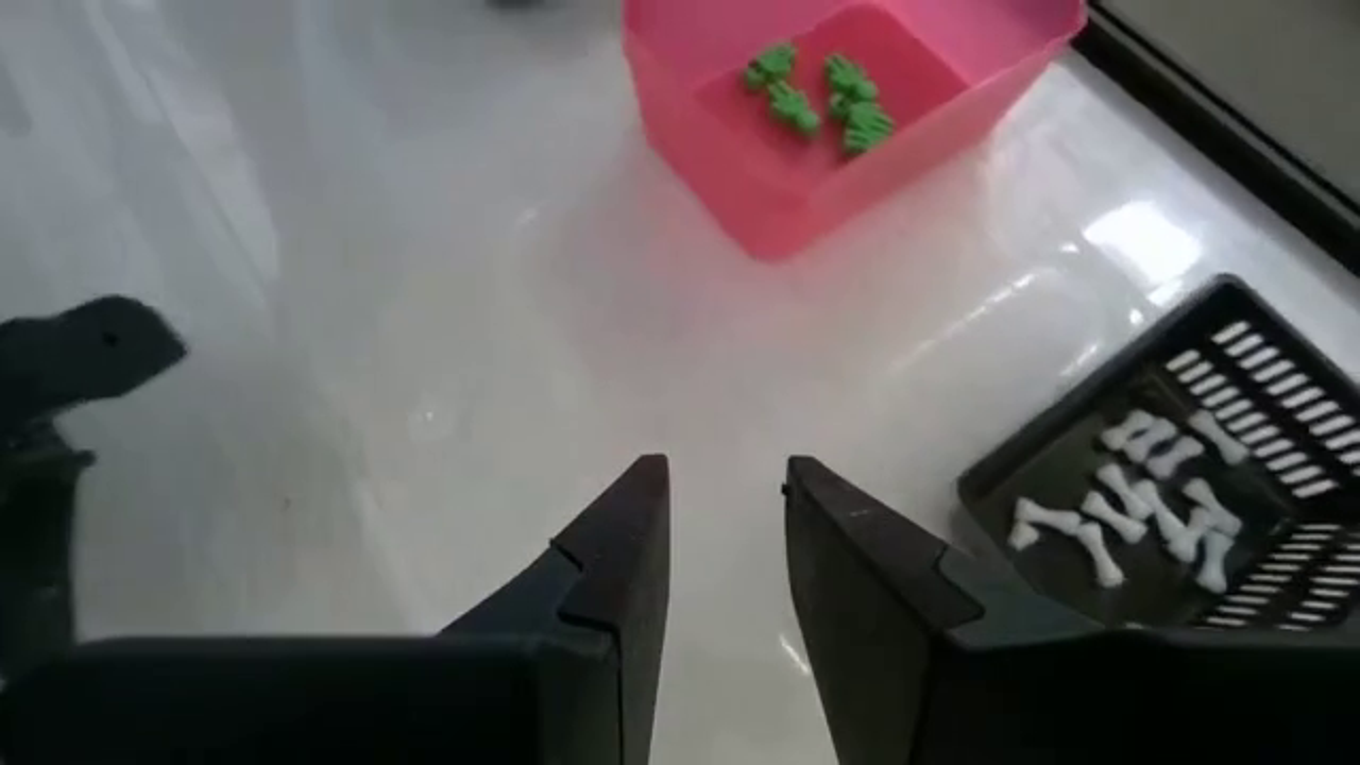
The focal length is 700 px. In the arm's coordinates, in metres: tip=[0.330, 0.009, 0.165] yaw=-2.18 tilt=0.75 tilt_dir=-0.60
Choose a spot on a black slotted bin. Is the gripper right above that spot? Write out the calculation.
Black slotted bin: at (1191, 574)
Where the gripper would land: (708, 599)
Error right in the picture: about 0.196 m
Error up in the picture: about 0.010 m
Picture right, in the arm's axes = (cos(yaw), sin(yaw)) = (cos(-2.18), sin(-2.18)) = (-0.572, -0.820)
Picture up, in the arm's axes = (-sin(yaw), cos(yaw)) = (0.820, -0.572)
Move = error right * picture right + error up * picture up = 0.196 * (-0.572, -0.820) + 0.010 * (0.820, -0.572) = (-0.104, -0.166) m
Goal = tip + move = (0.330, 0.009) + (-0.104, -0.166) = (0.226, -0.157) m
Distance to move = sqrt((-0.104)^2 + (-0.166)^2) = 0.196 m
Lined up (within 0.02 m)? 0.196 >= 0.02, so no
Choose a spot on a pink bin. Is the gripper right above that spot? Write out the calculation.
Pink bin: at (723, 147)
Where the gripper would land: (708, 599)
Error right in the picture: about 0.008 m
Error up in the picture: about 0.174 m
Picture right, in the arm's axes = (cos(yaw), sin(yaw)) = (cos(-2.18), sin(-2.18)) = (-0.572, -0.820)
Picture up, in the arm's axes = (-sin(yaw), cos(yaw)) = (0.820, -0.572)
Move = error right * picture right + error up * picture up = 0.008 * (-0.572, -0.820) + 0.174 * (0.820, -0.572) = (0.138, -0.106) m
Goal = tip + move = (0.330, 0.009) + (0.138, -0.106) = (0.468, -0.097) m
Distance to move = sqrt(0.138^2 + (-0.106)^2) = 0.174 m
Lined up (within 0.02 m)? 0.174 >= 0.02, so no
